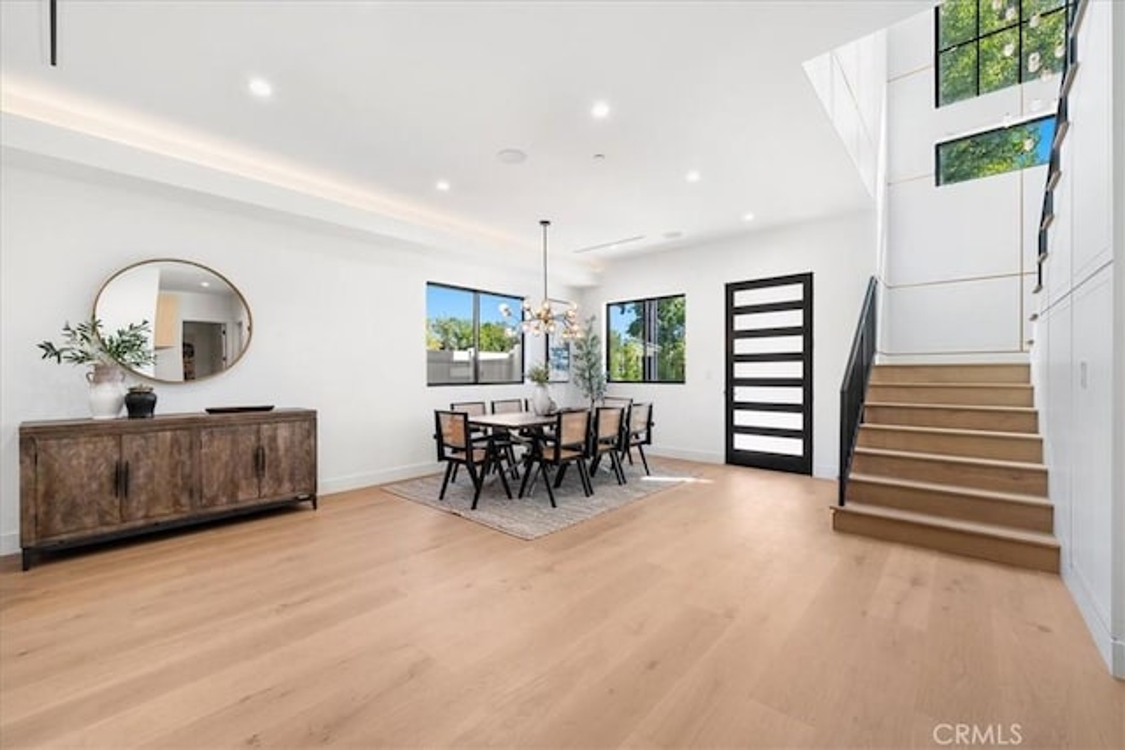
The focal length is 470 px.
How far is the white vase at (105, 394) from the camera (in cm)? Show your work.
Edges: (103, 362), (103, 419)
Real size ≈ 41.4 cm
Apparent size = 419 - 362 = 57 px
Distance from the camera = focal length * real size / apparent size = 470 * 41.4 / 57 = 341.4 cm
